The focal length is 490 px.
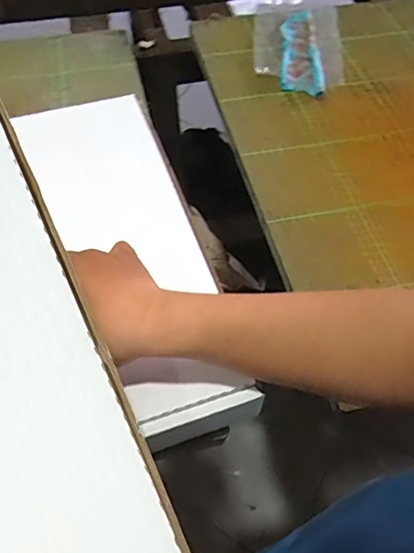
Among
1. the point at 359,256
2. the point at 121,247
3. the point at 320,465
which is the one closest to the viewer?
the point at 121,247

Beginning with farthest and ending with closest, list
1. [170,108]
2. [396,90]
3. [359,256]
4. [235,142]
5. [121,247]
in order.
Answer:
[170,108] > [396,90] > [235,142] > [359,256] > [121,247]

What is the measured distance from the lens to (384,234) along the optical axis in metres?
0.502

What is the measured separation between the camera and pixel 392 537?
0.829 feet

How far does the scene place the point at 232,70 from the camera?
671mm

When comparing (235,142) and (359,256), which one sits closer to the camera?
(359,256)

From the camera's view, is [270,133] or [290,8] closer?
[270,133]

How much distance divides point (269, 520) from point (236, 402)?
105.1 centimetres

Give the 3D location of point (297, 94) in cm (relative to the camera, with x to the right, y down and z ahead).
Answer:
(11.8, -23.7, 63.7)

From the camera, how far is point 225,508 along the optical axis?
4.119 feet

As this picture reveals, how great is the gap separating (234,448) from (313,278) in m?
0.913

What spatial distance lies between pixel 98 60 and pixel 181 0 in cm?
27.1

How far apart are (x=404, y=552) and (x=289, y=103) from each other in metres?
0.527

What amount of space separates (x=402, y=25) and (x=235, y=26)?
265 mm

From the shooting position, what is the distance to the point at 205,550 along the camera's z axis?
4.043ft

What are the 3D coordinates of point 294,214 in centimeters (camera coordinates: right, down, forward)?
(9.3, -6.6, 52.4)

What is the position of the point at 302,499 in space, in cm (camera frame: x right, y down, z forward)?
(23.8, 55.7, 124.6)

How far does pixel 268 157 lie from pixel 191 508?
0.994 meters

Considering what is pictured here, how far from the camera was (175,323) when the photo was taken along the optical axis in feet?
1.009

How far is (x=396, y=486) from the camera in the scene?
1.018 ft

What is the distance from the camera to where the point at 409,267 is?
484mm

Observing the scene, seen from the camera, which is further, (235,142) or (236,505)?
(236,505)

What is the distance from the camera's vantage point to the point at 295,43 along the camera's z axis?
703 millimetres
